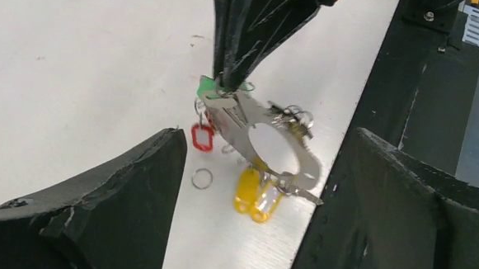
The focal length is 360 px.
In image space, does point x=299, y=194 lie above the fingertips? No.
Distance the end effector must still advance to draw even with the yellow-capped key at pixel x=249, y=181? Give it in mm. About 95 mm, forward only.
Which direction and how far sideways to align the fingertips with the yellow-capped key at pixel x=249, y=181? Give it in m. For the yellow-capped key at pixel x=249, y=181: 0.022 m left.
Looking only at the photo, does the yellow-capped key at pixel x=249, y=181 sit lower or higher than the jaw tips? In the photo, the yellow-capped key at pixel x=249, y=181 appears lower than the jaw tips.
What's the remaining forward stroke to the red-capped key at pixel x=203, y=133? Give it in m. 0.152 m or so.
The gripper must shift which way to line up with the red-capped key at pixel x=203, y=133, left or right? I'm going with left.
